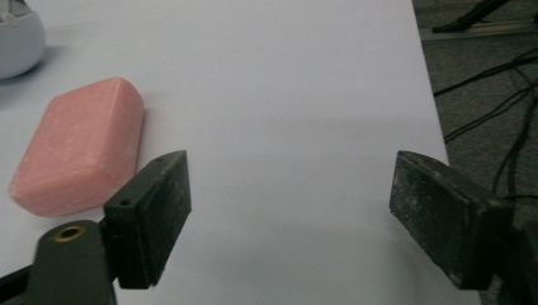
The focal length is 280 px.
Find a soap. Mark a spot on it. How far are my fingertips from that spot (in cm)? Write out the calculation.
Where the fingertips would meet: at (290, 168), depth ≈ 11.2 cm
Soap: at (78, 165), depth ≈ 12.7 cm
Ahead = object depth - fingertip depth = 12.7 - 11.2 = 1.5 cm
Right of the fingertips ≈ -9.7 cm
Down from the fingertips ≈ 0.0 cm
Distance = √(ahead² + right² + down²) = √(1.5² + (-9.7)² + 0.0²) = 9.8 cm
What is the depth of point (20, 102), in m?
0.236
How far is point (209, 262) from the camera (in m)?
0.114
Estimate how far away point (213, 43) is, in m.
0.212
